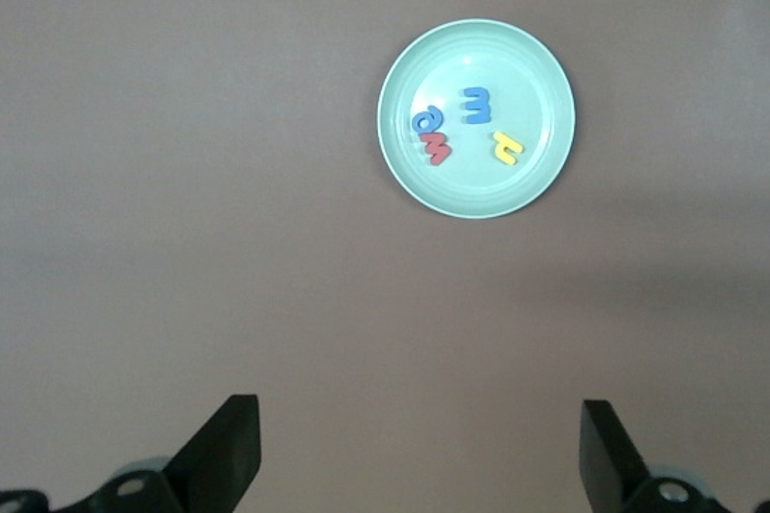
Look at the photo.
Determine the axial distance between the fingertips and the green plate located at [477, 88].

16.4 in.

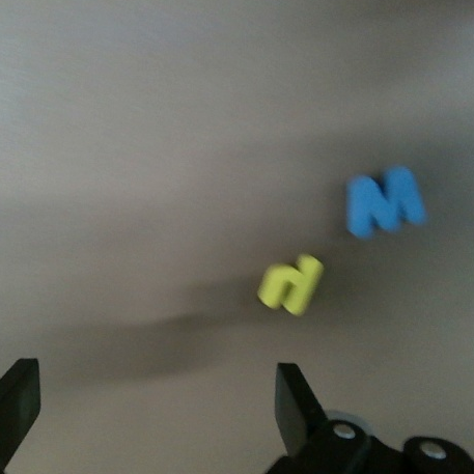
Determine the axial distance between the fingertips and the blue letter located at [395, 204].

2.1 in.

